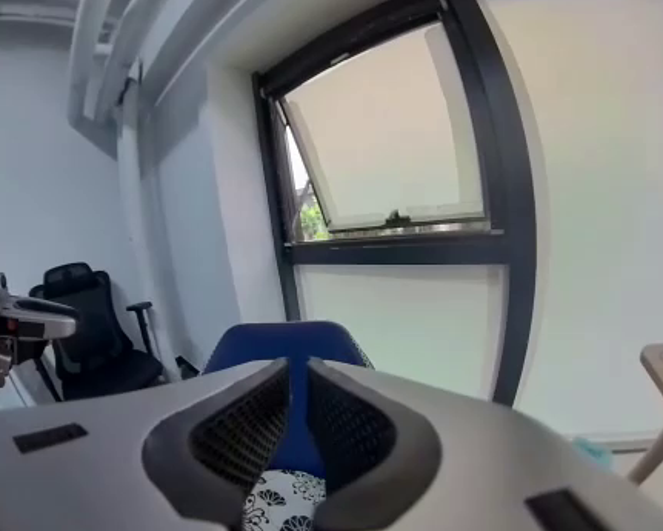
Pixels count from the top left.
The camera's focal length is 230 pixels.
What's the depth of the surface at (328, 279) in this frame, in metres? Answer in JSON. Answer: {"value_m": 1.016}
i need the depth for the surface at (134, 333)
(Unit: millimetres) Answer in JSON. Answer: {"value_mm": 1282}
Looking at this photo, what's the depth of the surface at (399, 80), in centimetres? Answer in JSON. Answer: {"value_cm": 72.5}
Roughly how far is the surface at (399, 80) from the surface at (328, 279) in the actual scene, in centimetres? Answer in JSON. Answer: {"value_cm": 86.1}
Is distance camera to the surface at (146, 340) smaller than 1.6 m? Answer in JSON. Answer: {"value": true}
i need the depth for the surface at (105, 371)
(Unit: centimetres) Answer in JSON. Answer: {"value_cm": 84.5}
